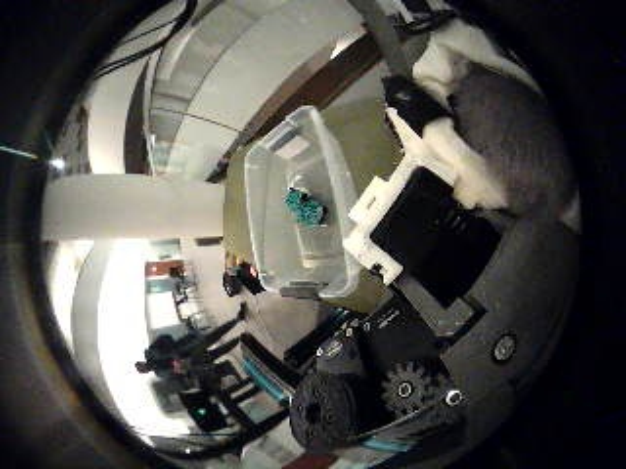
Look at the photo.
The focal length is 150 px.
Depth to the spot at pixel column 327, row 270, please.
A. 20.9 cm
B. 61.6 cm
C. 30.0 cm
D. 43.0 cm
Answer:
D
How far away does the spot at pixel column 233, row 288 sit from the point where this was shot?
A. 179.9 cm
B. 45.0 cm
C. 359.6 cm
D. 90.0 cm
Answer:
A
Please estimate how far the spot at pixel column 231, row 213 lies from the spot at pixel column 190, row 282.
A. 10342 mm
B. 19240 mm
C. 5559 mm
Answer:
C
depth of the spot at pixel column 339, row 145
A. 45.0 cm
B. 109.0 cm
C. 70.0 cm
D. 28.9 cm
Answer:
A
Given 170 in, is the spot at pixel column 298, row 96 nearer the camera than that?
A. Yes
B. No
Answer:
A
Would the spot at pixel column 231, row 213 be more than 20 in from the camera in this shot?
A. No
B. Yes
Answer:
B
